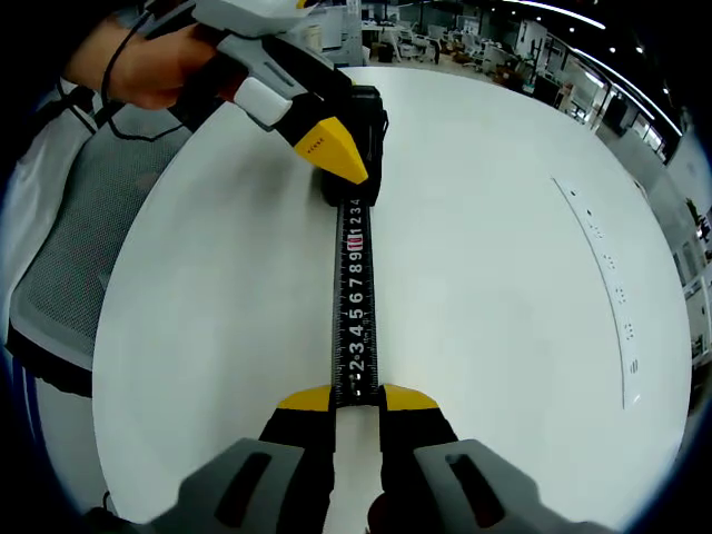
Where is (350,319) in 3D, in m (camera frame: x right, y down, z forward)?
(-0.005, 0.025, 0.130)

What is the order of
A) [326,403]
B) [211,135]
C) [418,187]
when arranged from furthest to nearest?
[211,135] → [418,187] → [326,403]

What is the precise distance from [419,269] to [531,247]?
4.50 inches

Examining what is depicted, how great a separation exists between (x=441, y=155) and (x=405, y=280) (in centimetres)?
16.2

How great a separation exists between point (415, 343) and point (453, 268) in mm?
62

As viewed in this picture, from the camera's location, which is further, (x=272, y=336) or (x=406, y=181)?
(x=406, y=181)

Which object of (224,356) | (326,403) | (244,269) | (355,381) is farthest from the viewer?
(244,269)

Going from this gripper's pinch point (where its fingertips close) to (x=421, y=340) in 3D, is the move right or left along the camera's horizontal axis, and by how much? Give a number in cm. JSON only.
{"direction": "right", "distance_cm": 3.4}

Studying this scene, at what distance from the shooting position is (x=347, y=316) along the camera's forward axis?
130mm

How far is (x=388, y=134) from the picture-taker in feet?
0.800

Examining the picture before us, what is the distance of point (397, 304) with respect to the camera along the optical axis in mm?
152

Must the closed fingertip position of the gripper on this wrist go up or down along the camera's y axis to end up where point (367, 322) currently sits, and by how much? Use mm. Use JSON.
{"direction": "up", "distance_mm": 36}

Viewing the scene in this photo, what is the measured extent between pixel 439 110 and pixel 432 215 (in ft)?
0.779

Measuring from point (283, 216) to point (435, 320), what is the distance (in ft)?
0.475

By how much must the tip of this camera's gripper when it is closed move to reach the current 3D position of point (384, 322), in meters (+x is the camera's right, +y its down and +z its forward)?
(0.011, -0.032, 0.021)

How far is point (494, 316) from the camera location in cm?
14.6

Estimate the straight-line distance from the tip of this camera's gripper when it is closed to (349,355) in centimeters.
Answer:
2.2

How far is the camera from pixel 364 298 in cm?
13.5

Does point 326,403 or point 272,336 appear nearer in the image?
point 326,403

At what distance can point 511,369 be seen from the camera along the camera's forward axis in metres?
0.128

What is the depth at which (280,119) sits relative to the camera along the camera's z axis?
106 millimetres

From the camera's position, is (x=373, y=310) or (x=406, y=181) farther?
(x=406, y=181)

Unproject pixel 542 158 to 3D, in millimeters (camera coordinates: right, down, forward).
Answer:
(275, -177, 244)

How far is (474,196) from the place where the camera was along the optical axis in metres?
0.196

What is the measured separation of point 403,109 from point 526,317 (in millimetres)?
315

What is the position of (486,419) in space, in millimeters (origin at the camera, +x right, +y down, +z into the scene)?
(81, 93, 115)

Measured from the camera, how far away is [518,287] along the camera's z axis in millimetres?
155
